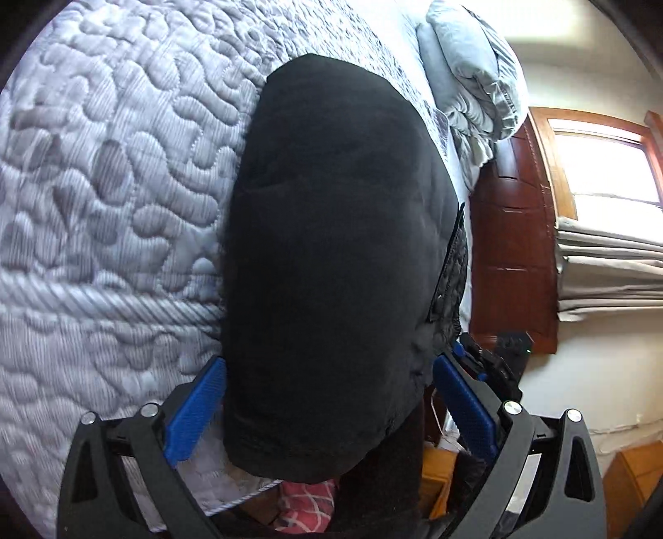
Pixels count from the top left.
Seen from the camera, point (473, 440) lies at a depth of 7cm.
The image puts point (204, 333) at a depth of 12cm.
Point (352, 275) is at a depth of 10cm.
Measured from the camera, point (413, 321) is 13cm away.
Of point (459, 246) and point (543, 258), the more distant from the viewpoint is point (543, 258).
